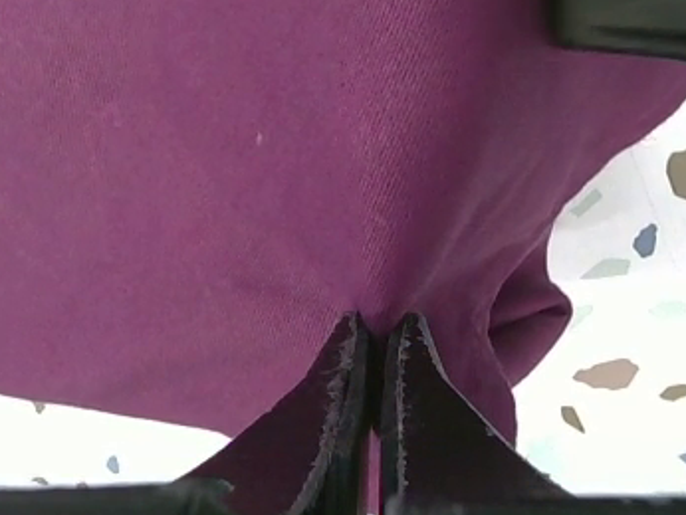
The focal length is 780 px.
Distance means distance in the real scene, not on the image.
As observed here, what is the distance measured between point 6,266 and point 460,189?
15.8 centimetres

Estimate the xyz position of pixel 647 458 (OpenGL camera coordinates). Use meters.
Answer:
(0.105, -0.069, -0.261)

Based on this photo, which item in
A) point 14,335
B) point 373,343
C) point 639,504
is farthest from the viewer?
point 14,335

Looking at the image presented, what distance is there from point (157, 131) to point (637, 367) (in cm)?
16.5

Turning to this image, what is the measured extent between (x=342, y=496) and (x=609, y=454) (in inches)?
8.66

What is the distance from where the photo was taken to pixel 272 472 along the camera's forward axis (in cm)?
8.0

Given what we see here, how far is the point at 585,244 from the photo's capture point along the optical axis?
233 millimetres

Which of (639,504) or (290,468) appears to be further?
(290,468)

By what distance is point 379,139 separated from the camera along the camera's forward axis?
0.408 feet

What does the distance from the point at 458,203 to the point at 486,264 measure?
0.113 feet

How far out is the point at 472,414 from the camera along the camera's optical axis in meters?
0.10

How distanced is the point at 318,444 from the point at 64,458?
0.30 m

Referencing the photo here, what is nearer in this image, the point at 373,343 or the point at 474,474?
the point at 474,474

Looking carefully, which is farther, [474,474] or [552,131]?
[552,131]

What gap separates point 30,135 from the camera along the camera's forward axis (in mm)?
212

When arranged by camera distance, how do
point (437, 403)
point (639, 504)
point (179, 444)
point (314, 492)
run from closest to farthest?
point (639, 504)
point (314, 492)
point (437, 403)
point (179, 444)

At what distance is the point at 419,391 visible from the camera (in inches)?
4.06

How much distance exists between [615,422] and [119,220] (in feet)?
0.56

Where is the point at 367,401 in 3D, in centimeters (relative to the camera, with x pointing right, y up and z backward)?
(0.4, -2.0, -10.9)

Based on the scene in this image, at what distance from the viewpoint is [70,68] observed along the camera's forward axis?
0.652 ft

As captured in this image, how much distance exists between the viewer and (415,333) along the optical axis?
5.11 inches

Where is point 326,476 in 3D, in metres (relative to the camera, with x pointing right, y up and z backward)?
(-0.001, -0.021, -0.079)

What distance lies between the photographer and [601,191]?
224 millimetres
